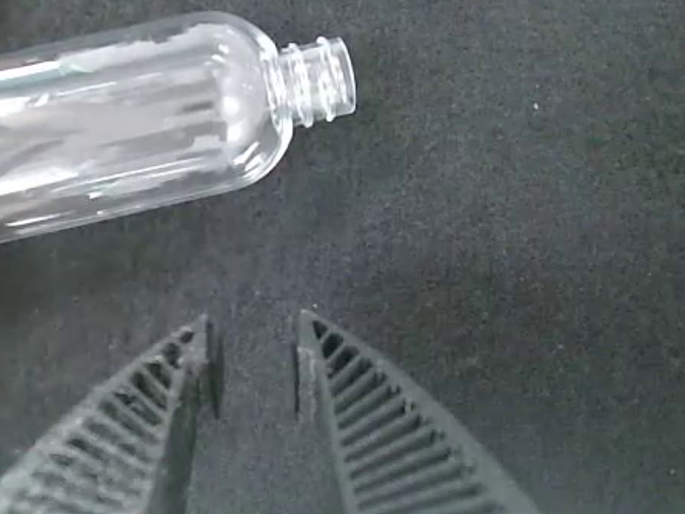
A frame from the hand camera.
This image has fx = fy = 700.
Give me the range from the camera to the spot at (394,463).
[A] 6.0 cm
[B] 9.5 cm

[B] 9.5 cm

Guess how far the spot at (571,334) is from the lens.
[A] 9.1 cm
[B] 18.6 cm

[B] 18.6 cm

From the camera, how far is the spot at (254,442)?
[A] 17.4 cm
[B] 11.9 cm
[C] 25.3 cm
[D] 8.2 cm

[A] 17.4 cm

